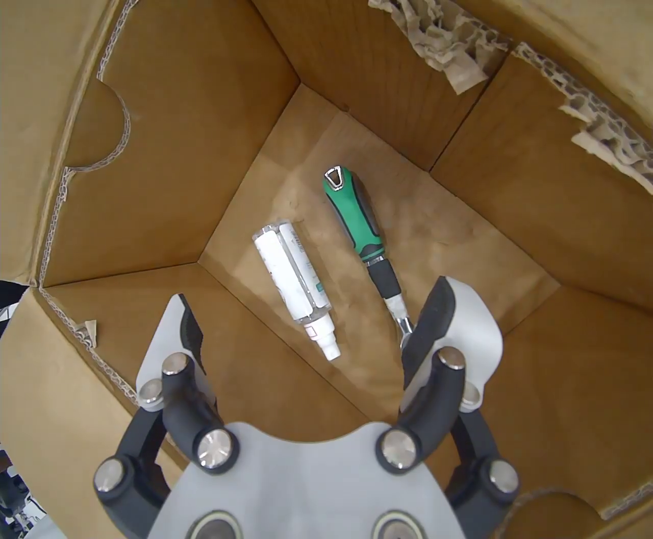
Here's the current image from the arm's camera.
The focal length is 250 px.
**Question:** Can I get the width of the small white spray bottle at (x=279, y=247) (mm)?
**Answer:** 37

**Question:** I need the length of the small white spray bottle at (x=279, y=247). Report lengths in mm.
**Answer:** 140

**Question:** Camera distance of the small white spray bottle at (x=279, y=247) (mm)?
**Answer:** 219

